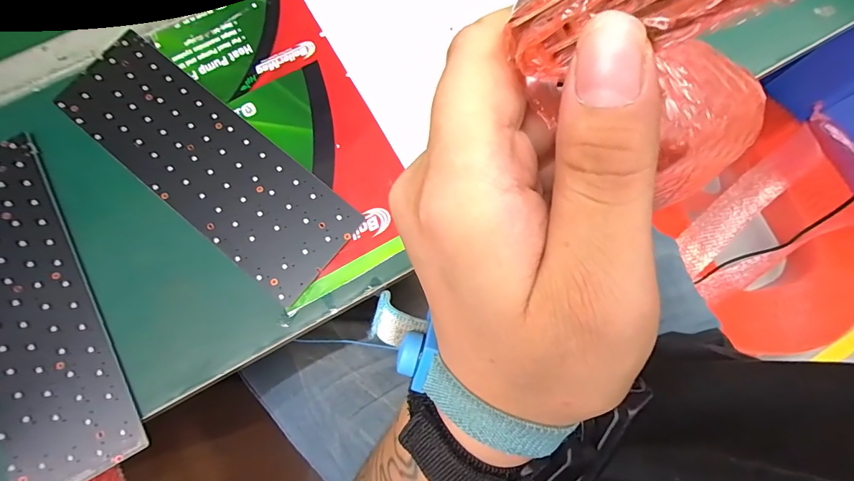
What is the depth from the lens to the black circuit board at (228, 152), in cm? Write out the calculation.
Opposite edges: (95, 60), (327, 264)
Real span parallel to the image plane: about 26.3 cm
Apparent span = sqrt((327 - 95)^2 + (264 - 60)^2) = 309 px
Focal length: about 400 px
Distance = focal length * real span / apparent span = 400 * 26.3 / 309 = 34.0 cm
